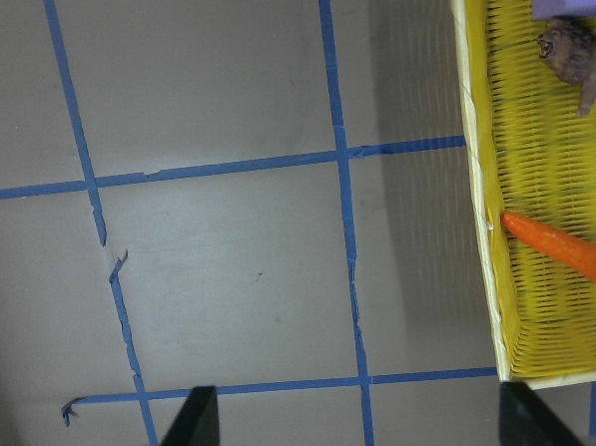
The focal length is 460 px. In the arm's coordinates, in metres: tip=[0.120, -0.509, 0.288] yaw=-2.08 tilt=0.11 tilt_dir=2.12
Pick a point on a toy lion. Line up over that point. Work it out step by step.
Toy lion: at (580, 57)
Going straight down, the gripper lands at: (352, 228)
Gap right in the picture ~ 0.177 m
Gap up in the picture ~ 0.142 m
Picture right, in the arm's axes = (cos(yaw), sin(yaw)) = (cos(-2.08), sin(-2.08)) = (-0.487, -0.873)
Picture up, in the arm's axes = (-sin(yaw), cos(yaw)) = (0.873, -0.487)
Move = gap right * picture right + gap up * picture up = 0.177 * (-0.487, -0.873) + 0.142 * (0.873, -0.487) = (0.038, -0.224) m
Goal = tip + move = (0.120, -0.509) + (0.038, -0.224) = (0.158, -0.733) m
Distance to move = sqrt(0.038**2 + (-0.224)**2) = 0.227 m
Lined up to begin with (within 0.02 m)? 0.227 >= 0.02, so no
